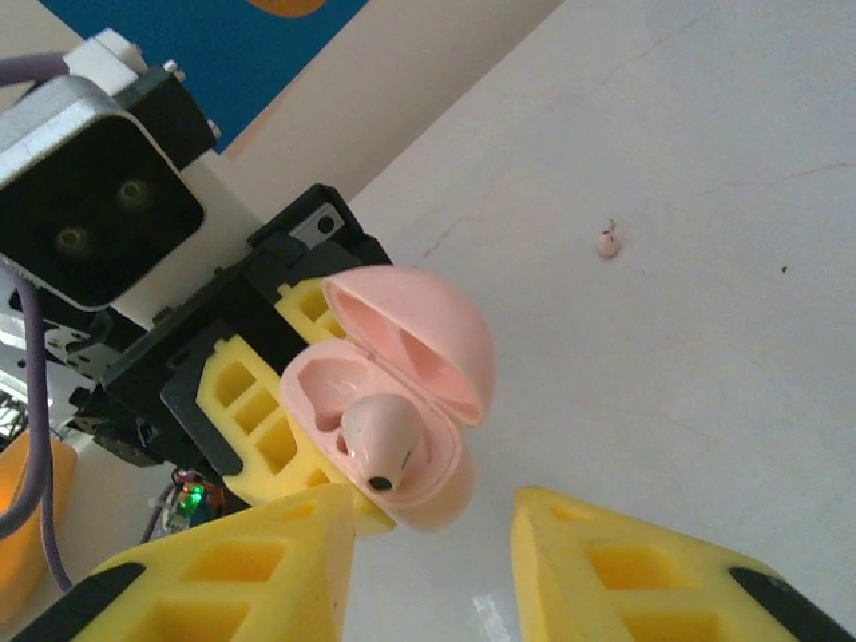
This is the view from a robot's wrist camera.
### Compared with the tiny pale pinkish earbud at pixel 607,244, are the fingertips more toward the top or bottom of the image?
The fingertips are closer to the bottom edge than the tiny pale pinkish earbud at pixel 607,244.

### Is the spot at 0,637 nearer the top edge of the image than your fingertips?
No.

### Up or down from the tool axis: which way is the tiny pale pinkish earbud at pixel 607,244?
The gripper should go down.

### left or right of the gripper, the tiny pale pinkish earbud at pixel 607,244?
Right, as far as I can tell.

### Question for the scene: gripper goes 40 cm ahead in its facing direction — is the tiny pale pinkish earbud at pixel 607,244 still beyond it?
no

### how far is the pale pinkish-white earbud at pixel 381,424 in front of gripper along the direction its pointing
About 0.7 cm along the axis.

